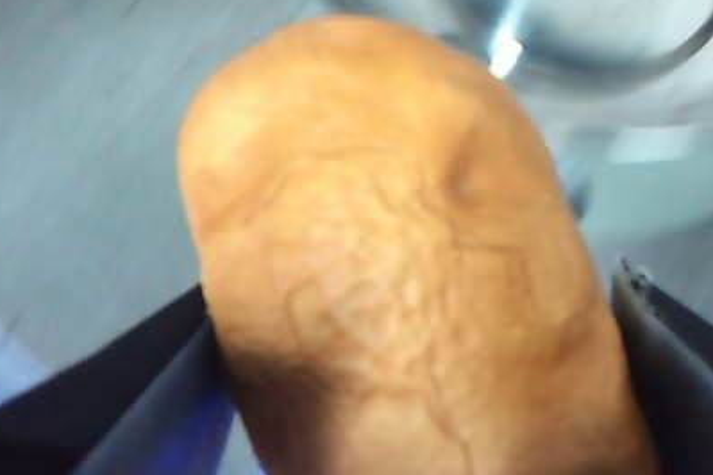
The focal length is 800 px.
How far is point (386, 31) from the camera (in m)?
0.105
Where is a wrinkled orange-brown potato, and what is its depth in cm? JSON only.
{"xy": [415, 329], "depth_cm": 8.7}
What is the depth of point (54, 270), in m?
0.362
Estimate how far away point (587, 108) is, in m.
0.233
